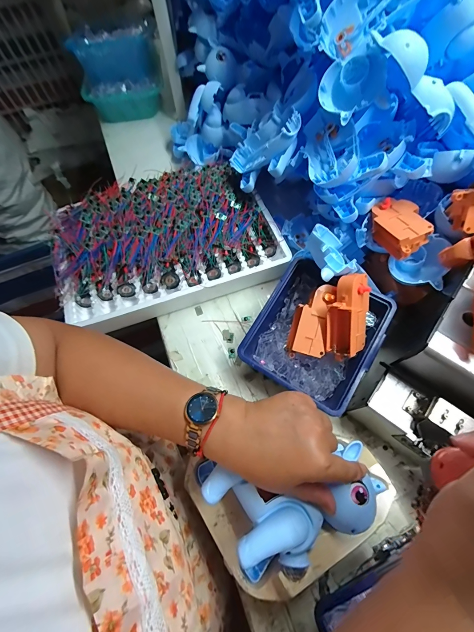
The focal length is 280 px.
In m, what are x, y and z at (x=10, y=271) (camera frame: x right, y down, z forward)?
(-0.731, -0.143, 0.890)

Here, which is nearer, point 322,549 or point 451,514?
point 451,514

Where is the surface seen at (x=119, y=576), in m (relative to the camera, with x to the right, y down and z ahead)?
(-0.073, 0.162, 0.171)

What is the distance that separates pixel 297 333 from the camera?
1.109 feet

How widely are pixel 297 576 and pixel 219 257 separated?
38.3 cm

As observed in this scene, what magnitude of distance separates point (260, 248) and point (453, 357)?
0.290 metres

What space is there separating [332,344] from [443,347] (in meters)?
0.111

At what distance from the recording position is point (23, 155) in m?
0.885

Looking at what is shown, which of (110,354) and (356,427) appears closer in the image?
(110,354)

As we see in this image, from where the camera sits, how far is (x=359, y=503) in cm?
25.6

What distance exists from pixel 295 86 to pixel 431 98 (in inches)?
8.51

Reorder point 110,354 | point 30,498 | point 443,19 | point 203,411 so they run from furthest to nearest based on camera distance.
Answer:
point 443,19 → point 110,354 → point 203,411 → point 30,498

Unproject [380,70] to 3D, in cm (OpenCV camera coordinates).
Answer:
(16.6, -28.3, 31.8)

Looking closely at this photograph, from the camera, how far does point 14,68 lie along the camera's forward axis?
90.8 centimetres

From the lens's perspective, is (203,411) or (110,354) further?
(110,354)

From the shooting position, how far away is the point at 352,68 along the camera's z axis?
1.069 feet

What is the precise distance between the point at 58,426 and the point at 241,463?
144mm

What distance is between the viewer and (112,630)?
0.151 m

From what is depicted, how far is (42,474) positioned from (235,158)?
46.5 centimetres

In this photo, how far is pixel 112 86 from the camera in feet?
1.937

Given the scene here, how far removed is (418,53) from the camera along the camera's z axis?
0.281 metres

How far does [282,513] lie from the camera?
0.823 ft

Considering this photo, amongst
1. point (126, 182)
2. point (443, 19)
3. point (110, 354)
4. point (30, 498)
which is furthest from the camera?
point (126, 182)
